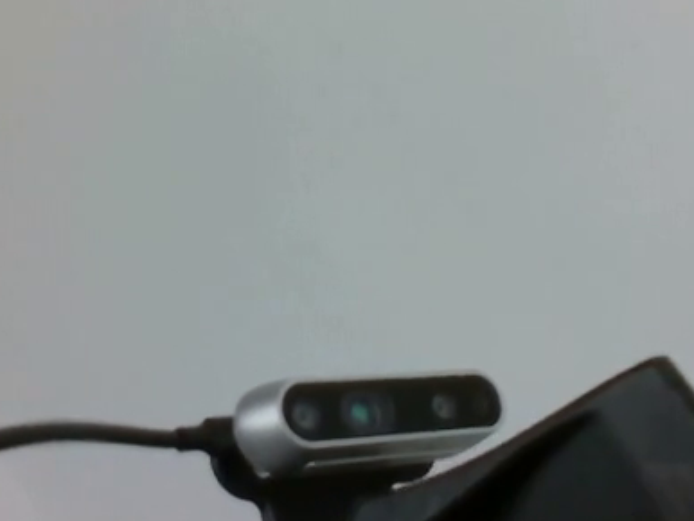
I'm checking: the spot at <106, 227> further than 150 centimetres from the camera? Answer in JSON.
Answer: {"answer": false}
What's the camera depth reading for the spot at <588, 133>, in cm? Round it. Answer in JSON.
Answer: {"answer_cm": 54}
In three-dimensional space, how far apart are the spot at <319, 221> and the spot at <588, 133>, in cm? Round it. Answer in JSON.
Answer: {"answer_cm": 16}
